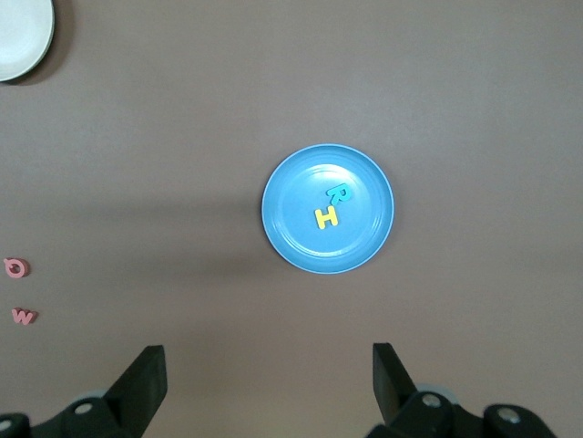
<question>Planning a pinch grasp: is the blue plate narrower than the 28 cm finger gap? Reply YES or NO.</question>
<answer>YES</answer>
